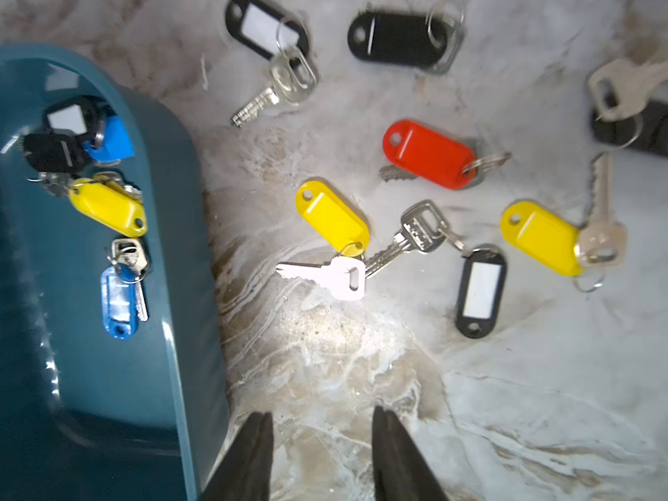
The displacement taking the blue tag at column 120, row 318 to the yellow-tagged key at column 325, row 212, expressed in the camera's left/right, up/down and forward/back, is 14 cm to the right, 6 cm up and 3 cm back.
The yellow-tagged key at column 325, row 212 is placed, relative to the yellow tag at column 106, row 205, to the right in this shot.
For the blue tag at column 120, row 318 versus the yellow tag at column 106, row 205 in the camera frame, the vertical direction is down.
